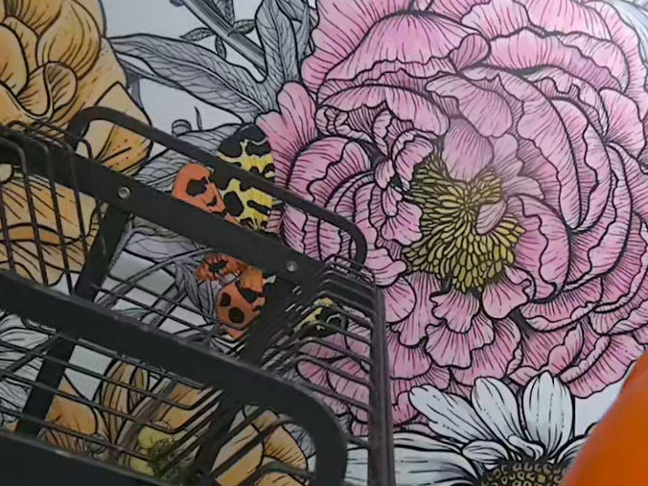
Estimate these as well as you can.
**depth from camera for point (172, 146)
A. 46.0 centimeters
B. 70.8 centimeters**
A

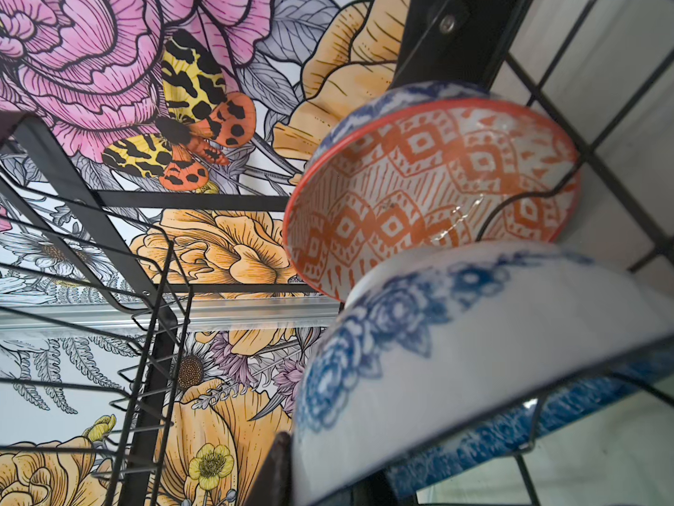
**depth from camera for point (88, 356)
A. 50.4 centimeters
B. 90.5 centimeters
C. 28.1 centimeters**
A

